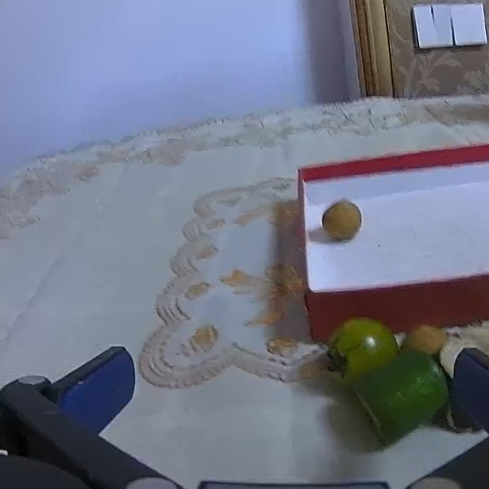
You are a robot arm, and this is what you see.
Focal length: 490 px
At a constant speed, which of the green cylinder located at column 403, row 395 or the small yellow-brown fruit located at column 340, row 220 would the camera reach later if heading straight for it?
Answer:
the small yellow-brown fruit
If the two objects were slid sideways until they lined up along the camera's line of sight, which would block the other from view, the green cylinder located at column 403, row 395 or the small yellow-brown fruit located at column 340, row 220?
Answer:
the green cylinder
